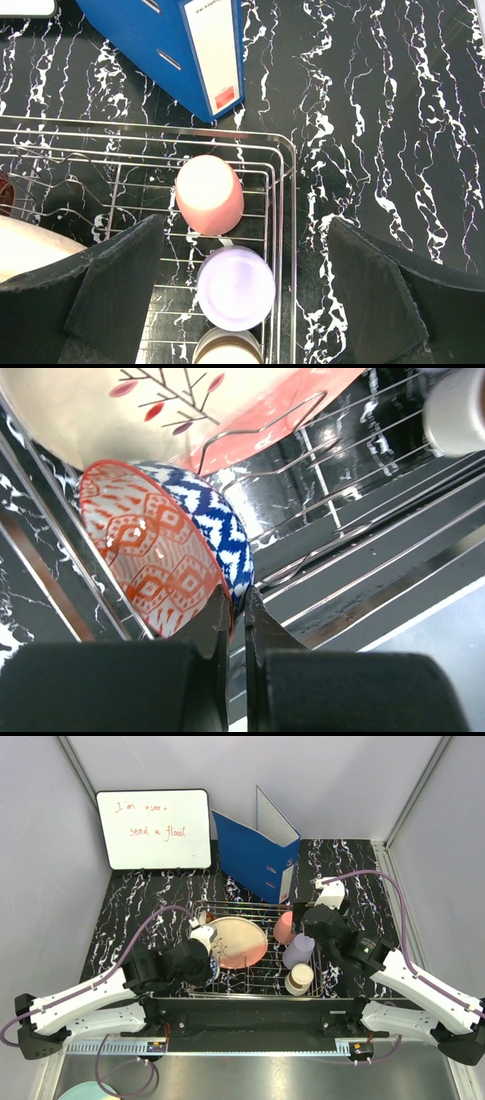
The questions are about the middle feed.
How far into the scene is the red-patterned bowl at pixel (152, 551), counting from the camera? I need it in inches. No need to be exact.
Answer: Approximately 8 inches
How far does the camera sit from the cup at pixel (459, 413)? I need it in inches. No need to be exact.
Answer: Approximately 10 inches
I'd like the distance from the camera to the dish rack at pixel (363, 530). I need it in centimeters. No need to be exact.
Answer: Approximately 32 centimeters
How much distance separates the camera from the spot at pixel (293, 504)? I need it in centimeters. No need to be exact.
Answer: Approximately 29 centimeters
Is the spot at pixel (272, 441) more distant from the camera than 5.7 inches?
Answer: Yes
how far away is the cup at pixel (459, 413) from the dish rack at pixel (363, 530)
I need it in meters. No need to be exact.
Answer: Approximately 0.13 meters
